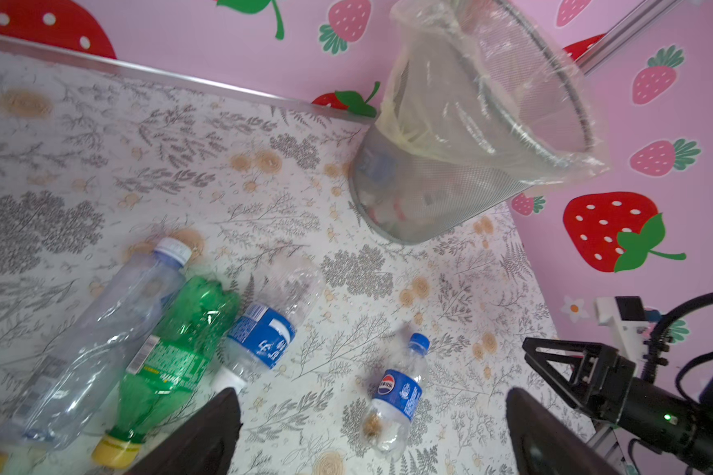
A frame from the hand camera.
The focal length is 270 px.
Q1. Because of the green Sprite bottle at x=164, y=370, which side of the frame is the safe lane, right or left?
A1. right

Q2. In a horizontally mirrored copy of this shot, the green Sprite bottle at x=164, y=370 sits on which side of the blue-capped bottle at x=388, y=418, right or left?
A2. right

